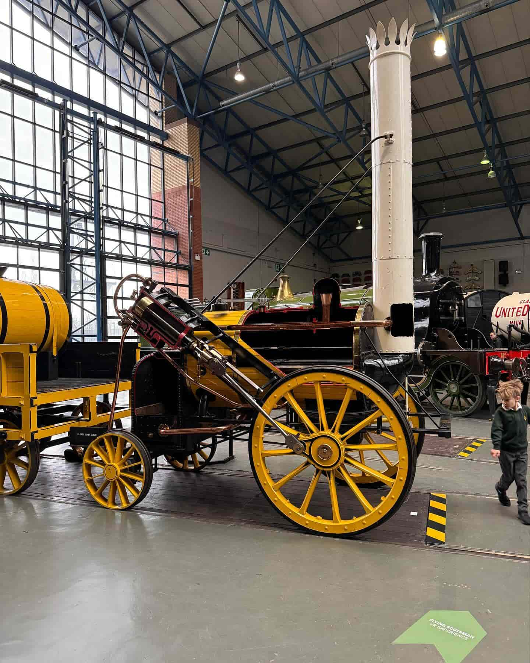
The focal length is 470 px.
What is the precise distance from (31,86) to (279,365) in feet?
53.4

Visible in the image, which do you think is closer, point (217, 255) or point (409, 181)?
point (409, 181)

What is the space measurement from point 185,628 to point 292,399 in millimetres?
1561

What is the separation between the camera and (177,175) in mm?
20312

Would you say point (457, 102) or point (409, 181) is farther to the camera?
point (457, 102)

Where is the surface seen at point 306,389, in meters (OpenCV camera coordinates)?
(0.34, 0.47, 3.79)

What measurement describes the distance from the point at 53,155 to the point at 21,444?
1516 centimetres

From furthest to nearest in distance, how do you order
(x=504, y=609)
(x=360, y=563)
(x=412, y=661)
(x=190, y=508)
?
(x=190, y=508)
(x=360, y=563)
(x=504, y=609)
(x=412, y=661)

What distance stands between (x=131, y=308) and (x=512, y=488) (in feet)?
12.7

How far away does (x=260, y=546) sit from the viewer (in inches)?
126

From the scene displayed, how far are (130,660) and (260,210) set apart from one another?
25836mm

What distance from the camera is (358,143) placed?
20984 mm

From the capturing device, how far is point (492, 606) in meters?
2.48

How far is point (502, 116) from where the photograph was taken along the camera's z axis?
1773 centimetres

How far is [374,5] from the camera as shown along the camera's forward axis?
13.6 meters

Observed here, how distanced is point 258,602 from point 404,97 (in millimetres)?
4046

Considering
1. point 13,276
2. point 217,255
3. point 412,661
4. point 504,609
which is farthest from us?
point 217,255

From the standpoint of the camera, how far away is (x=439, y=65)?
1570 centimetres

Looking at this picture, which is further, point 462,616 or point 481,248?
point 481,248

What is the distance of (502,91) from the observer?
16516 mm

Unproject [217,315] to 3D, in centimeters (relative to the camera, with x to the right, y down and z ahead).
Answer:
(-48, -16, 473)

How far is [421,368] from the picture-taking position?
6227 mm

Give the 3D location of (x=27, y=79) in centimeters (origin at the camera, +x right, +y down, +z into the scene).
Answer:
(-768, -815, 1505)
